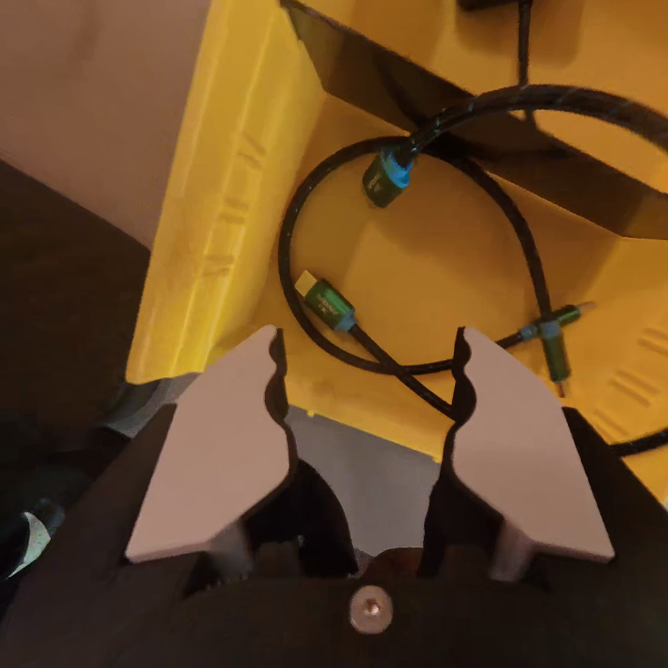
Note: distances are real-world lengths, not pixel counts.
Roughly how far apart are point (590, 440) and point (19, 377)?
0.29 m

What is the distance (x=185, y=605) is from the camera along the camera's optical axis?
0.05m

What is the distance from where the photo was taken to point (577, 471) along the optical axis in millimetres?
68

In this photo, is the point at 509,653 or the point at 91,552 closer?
the point at 509,653

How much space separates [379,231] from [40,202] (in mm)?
180

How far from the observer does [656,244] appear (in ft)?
0.58

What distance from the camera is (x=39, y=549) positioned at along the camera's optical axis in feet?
1.26

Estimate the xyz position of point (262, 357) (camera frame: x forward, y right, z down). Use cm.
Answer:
(11.0, -1.9, 0.7)

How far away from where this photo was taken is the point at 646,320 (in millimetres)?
168

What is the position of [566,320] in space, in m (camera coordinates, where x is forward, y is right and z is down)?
(0.199, 0.133, -0.007)

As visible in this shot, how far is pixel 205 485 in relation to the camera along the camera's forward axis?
0.07 metres

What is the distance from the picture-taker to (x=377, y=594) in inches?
1.95

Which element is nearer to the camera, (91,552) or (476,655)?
(476,655)

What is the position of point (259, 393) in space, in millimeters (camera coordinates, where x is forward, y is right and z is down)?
(95, -18, 16)

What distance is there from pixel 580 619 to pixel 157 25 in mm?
276

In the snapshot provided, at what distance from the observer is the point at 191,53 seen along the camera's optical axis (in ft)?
0.68

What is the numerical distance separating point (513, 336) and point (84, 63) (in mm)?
270

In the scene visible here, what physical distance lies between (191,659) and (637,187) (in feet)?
0.60

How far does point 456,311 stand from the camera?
22.3 centimetres

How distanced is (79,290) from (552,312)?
0.26 metres
